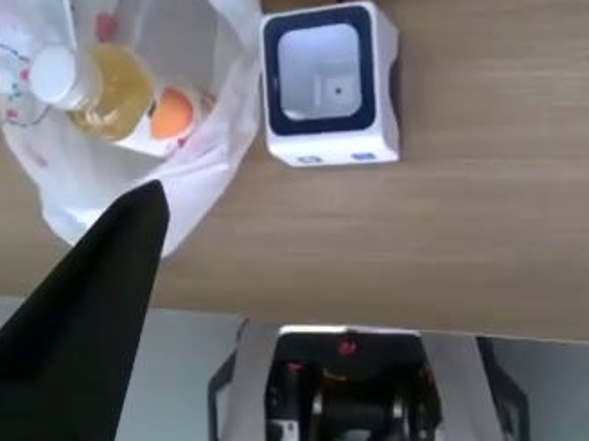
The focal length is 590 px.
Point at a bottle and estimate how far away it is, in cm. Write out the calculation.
Position in the image: (131, 110)
Opposite edges: (43, 51), (183, 138)
Size in pixels = sqrt((183 - 43)**2 + (138 - 51)**2) = 165 px
Actual size ~ 11.3 cm
Depth = focal length * actual size / size in pixels = 590 * 11.3 / 165 = 40.4 cm
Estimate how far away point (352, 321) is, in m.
0.475
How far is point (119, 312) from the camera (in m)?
0.100
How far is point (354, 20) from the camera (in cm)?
42.9
